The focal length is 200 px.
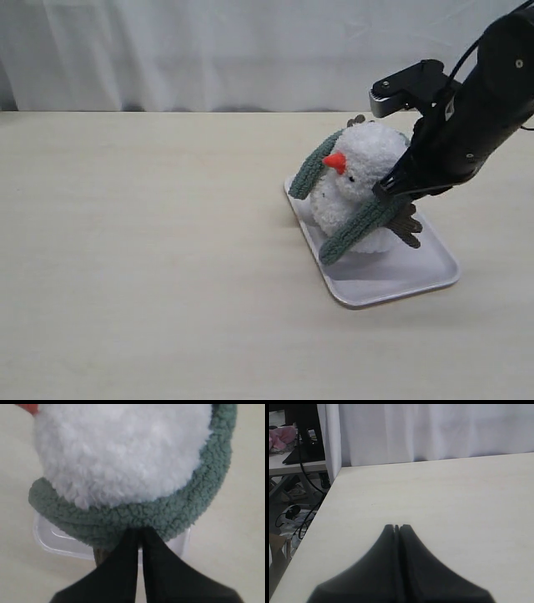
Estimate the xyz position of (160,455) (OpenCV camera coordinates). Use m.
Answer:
(0.015, -0.020, 0.104)

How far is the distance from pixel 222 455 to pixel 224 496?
0.627 ft

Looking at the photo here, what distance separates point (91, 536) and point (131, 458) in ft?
0.169

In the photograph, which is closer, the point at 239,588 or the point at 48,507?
the point at 48,507

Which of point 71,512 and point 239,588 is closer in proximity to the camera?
point 71,512

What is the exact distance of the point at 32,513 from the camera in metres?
0.252

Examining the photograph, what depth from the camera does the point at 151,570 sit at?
0.080 m

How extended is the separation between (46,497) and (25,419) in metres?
0.186

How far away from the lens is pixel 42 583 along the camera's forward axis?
9.98 inches

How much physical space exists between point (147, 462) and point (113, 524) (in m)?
0.039

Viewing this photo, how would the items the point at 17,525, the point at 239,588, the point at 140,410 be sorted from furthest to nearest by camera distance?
the point at 239,588
the point at 17,525
the point at 140,410

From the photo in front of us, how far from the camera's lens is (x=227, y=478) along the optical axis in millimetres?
294

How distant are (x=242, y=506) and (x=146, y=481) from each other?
0.248m

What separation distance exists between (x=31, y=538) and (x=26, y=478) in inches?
2.90

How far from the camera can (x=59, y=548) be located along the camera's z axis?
0.257 m

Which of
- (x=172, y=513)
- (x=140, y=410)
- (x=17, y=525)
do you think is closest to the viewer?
(x=140, y=410)

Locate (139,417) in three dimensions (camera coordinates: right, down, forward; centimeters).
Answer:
(0.3, -3.7, 9.7)

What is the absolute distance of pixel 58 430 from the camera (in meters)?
0.094

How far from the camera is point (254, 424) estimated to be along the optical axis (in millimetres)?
302

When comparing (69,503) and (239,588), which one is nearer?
(69,503)

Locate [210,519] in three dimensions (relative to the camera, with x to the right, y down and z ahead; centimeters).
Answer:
(11.1, 3.4, 29.0)

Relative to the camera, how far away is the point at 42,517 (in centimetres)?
25.0

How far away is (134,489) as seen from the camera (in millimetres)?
104
